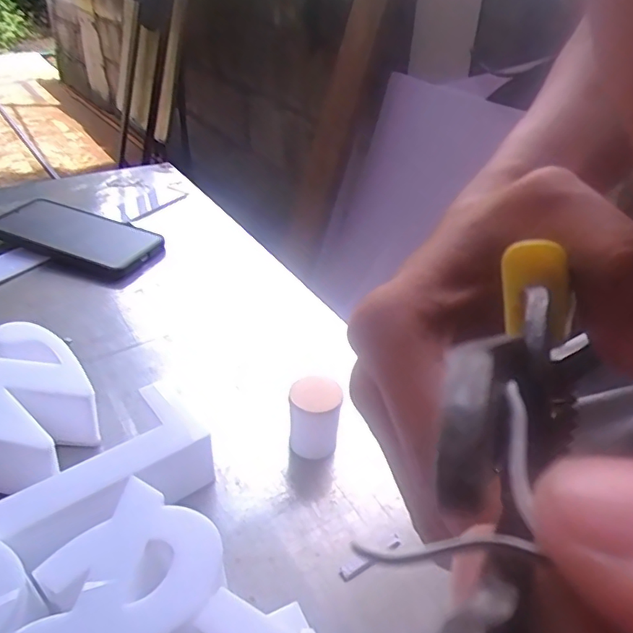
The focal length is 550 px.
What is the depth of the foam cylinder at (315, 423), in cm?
34.3
